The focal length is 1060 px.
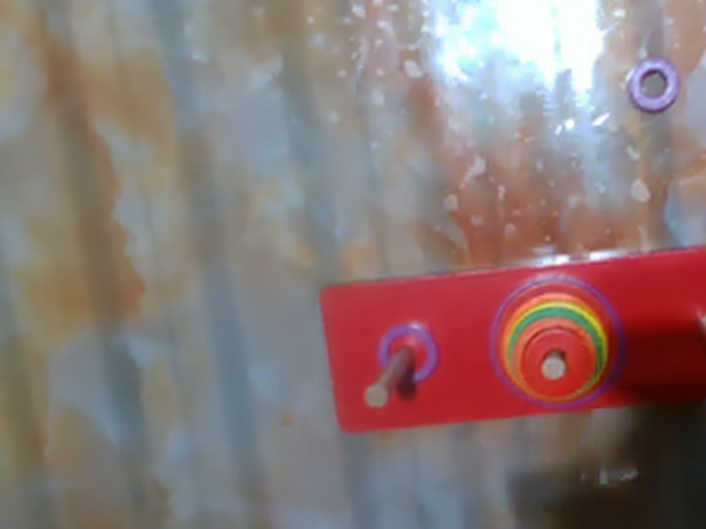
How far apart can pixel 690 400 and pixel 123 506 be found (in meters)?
0.239

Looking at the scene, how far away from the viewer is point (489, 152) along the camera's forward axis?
16.37 inches

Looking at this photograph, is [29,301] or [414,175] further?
[29,301]

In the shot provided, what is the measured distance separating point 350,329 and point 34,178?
139mm

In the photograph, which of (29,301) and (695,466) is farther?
(29,301)

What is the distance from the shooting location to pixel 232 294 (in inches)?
17.42

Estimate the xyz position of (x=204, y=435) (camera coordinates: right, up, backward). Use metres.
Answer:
(-0.061, -0.071, -0.452)

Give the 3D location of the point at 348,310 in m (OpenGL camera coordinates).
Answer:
(-0.002, -0.018, -0.428)

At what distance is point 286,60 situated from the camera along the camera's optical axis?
1.402 feet

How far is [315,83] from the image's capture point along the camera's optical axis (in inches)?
16.78

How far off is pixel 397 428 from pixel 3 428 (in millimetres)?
164

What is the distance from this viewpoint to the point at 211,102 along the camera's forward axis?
1.428 ft

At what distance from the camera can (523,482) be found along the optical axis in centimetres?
42.8

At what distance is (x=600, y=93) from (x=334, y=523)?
20.6 cm

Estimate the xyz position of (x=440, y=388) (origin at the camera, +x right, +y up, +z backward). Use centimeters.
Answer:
(3.4, -4.9, -42.1)

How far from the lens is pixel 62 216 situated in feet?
1.484

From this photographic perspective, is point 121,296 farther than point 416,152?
Yes

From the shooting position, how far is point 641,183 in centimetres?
40.5

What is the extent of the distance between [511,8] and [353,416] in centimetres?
17.1

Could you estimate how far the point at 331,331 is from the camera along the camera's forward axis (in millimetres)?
431

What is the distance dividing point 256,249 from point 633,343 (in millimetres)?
155
